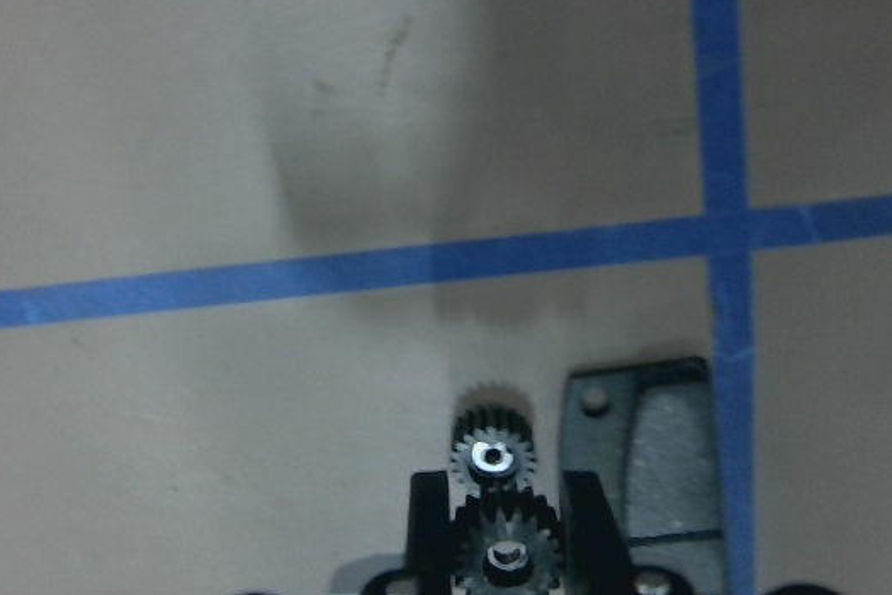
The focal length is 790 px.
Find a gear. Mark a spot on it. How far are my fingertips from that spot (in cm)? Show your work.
Where the fingertips would meet: at (504, 520), depth ≈ 16.0 cm
Gear: at (508, 531), depth ≈ 13.4 cm
Ahead = object depth - fingertip depth = 13.4 - 16.0 = -2.6 cm
Right of the fingertips ≈ -0.1 cm
Down from the fingertips ≈ -0.7 cm
Straight-line distance = √(ahead² + right² + down²) = √((-2.6)² + (-0.1)² + (-0.7)²) = 2.7 cm
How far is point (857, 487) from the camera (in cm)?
20.6
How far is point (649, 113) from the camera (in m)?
0.176
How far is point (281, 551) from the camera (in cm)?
21.7
